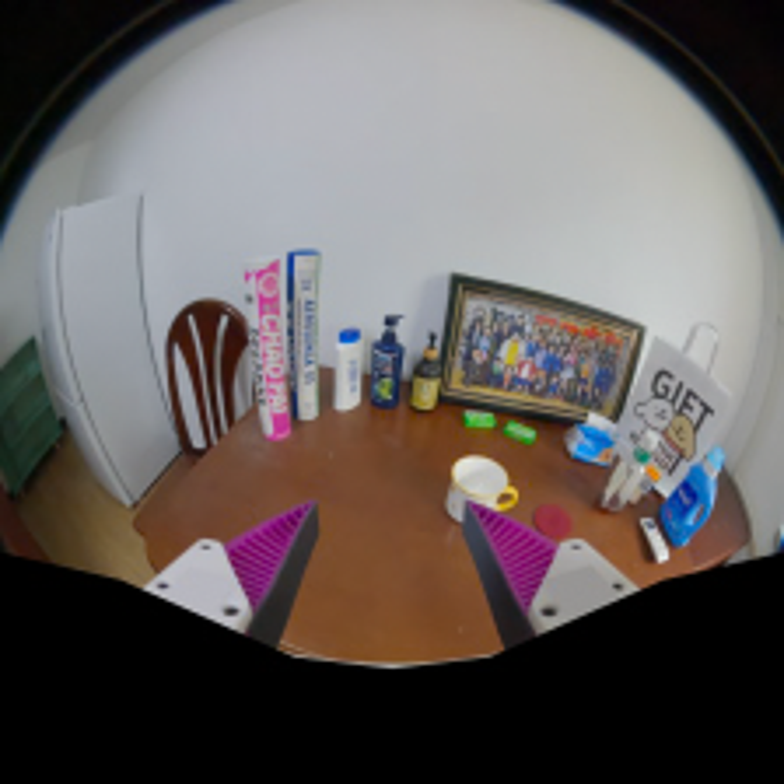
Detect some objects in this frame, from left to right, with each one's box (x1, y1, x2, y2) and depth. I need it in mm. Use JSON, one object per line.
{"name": "pink box", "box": [245, 259, 290, 441], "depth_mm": 465}
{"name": "white bottle", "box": [332, 329, 364, 410], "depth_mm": 717}
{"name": "dark blue pump bottle", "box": [371, 315, 406, 410], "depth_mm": 706}
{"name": "amber pump bottle", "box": [410, 332, 441, 410], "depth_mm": 750}
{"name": "framed group photo", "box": [441, 273, 644, 424], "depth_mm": 764}
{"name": "white mug", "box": [444, 455, 518, 522], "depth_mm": 535}
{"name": "green small packet", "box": [462, 410, 497, 427], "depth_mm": 748}
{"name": "green small packet", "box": [504, 420, 536, 444], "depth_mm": 713}
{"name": "red round coaster", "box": [532, 504, 570, 539], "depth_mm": 503}
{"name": "blue tissue pack", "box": [567, 424, 616, 466], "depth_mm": 641}

